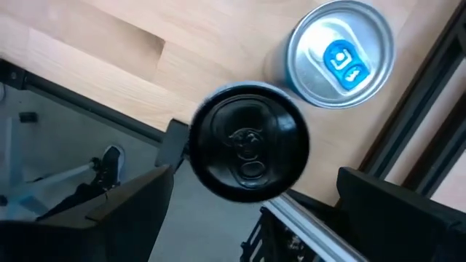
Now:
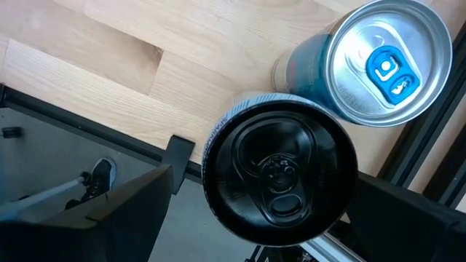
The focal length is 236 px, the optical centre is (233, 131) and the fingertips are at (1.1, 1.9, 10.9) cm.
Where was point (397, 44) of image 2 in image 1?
[350, 38]
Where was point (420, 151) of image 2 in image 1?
[401, 141]
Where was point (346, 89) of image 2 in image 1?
[307, 76]
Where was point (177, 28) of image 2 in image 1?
[178, 21]
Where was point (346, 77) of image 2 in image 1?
[306, 66]
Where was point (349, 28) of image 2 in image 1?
[309, 25]
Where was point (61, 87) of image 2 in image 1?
[74, 73]
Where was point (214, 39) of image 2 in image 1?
[212, 32]
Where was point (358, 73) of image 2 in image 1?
[317, 63]
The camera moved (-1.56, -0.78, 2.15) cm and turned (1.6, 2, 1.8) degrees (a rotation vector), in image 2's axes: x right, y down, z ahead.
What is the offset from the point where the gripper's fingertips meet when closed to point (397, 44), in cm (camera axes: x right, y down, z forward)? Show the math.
In image 1: (350, 38)
Lens distortion: small
Corrected for the turn = (350, 38) rotated by (-1.6, -2, -1.8) degrees = (336, 44)
Shift in x = 336 - 397 = -61 px
Pixels from centre = 336 - 233 = 103 px
Depth = (focal length * move right - pixels from centre * move ahead) / shift = (236 * (-1.56) - 103 * 2.15) / (-61) = (-368.16 - 221.45) / (-61) = -589.61 / (-61) = 9.7 cm
Right of the camera ~ 6.8 cm
Down from the camera ~ -3.7 cm
Offset = (right, down, depth) - fingertips = (6.8, -3.7, 9.7) - (1.1, 1.9, 10.9) = (5.7, -5.6, -1.2) cm
Between the fingers? no
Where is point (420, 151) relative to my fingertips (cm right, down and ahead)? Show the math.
In image 1: (401, 141)
Lens distortion: small
Corrected for the turn = (401, 141) rotated by (-1.6, -2, -1.8) degrees = (389, 142)
Shift in x = 389 - 420 = -31 px
Pixels from centre = 389 - 233 = 156 px
Depth = (focal length * move right - pixels from centre * move ahead) / shift = (236 * (-1.56) - 156 * 2.15) / (-31) = (-368.16 - 335.4) / (-31) = -703.56 / (-31) = 22.7 cm
Right of the camera ~ 18.2 cm
Down from the camera ~ 1.9 cm
Offset = (right, down, depth) - fingertips = (18.2, 1.9, 22.7) - (1.1, 1.9, 10.9) = (17.1, 0.0, 11.8) cm
Between the fingers? no
